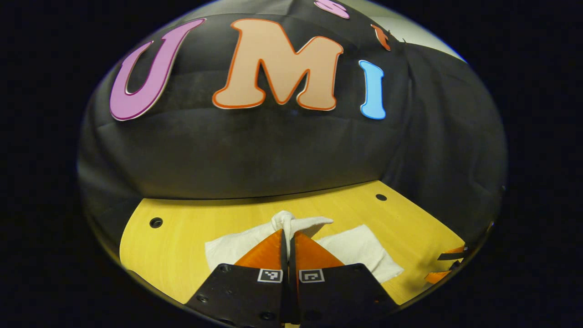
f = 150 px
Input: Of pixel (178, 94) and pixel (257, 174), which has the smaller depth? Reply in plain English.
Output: Pixel (178, 94).
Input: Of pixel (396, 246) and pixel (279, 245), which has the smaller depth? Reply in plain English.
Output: Pixel (279, 245).
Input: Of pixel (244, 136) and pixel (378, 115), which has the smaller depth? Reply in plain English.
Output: Pixel (244, 136).
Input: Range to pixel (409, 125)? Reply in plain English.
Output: 59.8cm from the camera.
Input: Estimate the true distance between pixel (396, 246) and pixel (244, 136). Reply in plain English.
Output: roughly 56.3cm
